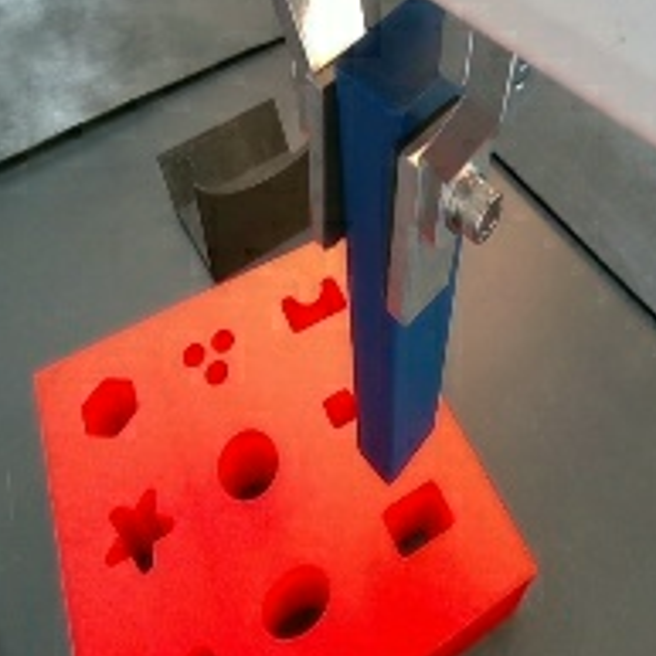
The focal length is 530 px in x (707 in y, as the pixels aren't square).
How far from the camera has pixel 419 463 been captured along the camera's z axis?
309 millimetres

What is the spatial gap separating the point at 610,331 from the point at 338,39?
1.218 feet

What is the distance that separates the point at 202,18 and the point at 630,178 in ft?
1.503

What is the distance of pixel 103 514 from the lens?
0.981 ft

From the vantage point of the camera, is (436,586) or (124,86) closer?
(436,586)

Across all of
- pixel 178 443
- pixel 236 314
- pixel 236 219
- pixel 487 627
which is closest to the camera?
pixel 487 627

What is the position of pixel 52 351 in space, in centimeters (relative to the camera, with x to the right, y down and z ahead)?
(-21.7, 1.4, 42.3)

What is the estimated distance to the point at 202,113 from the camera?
58.0 centimetres

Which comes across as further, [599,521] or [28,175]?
[28,175]

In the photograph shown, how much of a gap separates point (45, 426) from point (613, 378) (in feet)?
1.304

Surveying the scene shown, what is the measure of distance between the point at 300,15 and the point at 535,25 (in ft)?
0.206

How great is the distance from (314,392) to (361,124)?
0.735 ft

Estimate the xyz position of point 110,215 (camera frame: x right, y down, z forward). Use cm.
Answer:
(-20.2, -7.8, 50.3)

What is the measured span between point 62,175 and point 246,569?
1.290 feet

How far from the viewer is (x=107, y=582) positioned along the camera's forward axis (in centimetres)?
28.0

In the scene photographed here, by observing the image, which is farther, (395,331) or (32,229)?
(32,229)

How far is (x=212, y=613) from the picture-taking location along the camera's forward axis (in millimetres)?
271

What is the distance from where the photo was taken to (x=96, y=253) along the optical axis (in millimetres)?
478

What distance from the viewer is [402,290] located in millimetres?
133

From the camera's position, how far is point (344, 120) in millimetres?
127

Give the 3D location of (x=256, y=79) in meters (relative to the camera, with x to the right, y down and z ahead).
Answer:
(-0.080, -0.209, 0.610)

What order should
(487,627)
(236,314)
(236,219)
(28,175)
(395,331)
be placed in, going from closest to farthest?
(395,331) < (487,627) < (236,314) < (236,219) < (28,175)

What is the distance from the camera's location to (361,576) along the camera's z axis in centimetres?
27.8
